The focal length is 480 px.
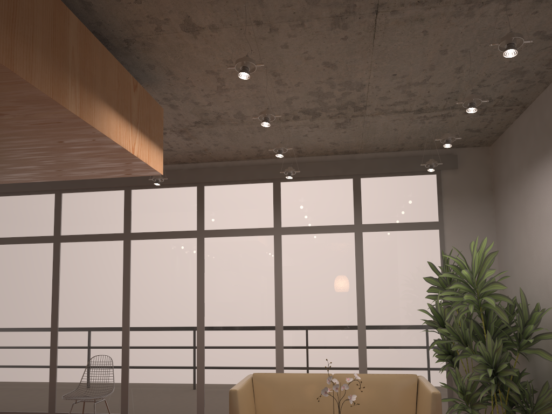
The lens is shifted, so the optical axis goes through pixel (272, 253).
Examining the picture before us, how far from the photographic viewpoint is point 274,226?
20.0 ft

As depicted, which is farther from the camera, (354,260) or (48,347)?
(48,347)

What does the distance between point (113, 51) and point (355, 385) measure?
140 inches

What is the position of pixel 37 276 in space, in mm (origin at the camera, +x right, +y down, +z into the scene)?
(-3228, 324, 6532)

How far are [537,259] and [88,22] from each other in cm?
428

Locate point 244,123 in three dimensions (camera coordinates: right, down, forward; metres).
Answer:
(-0.29, -1.35, 4.94)

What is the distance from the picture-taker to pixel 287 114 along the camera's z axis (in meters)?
4.73

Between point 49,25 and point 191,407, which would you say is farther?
point 191,407

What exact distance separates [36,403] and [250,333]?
307 cm

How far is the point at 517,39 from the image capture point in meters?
3.42

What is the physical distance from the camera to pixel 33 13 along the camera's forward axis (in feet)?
7.67

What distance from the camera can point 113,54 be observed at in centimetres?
353

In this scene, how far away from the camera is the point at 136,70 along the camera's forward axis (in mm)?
3792

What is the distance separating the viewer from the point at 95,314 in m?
6.35

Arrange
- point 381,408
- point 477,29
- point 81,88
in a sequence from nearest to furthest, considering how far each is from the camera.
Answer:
point 81,88, point 477,29, point 381,408

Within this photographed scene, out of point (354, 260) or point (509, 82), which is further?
point (354, 260)

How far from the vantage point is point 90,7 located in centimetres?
297

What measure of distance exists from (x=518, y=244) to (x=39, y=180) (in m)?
4.71

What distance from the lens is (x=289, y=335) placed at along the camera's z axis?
5.95 metres

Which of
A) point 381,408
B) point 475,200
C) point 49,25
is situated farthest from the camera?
point 475,200

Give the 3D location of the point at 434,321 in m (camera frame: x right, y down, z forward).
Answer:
(1.71, 0.72, 5.03)

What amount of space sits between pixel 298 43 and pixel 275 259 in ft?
10.1

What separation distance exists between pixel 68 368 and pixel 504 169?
5.96 metres
